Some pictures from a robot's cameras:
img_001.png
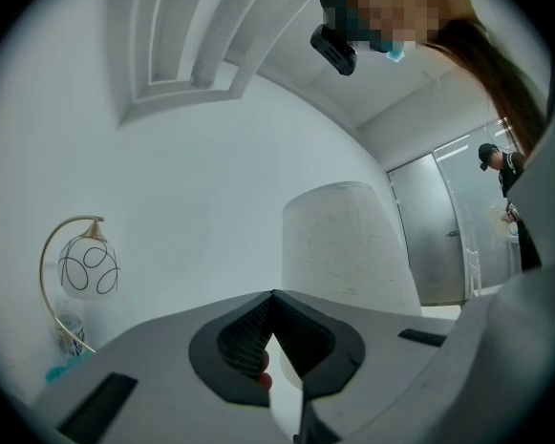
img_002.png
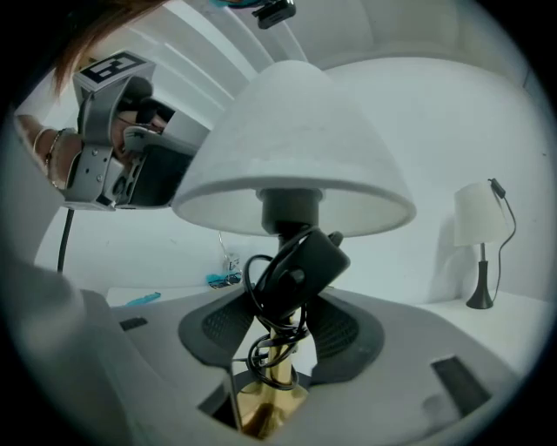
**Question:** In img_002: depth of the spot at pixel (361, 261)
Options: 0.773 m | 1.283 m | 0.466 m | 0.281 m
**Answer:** 0.466 m

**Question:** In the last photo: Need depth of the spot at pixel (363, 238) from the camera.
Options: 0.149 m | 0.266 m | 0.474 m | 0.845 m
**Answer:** 0.474 m

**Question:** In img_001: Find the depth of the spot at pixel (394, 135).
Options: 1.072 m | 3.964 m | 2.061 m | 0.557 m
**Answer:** 2.061 m

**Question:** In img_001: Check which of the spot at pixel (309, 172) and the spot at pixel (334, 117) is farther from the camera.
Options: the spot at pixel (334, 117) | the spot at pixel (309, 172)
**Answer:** the spot at pixel (334, 117)

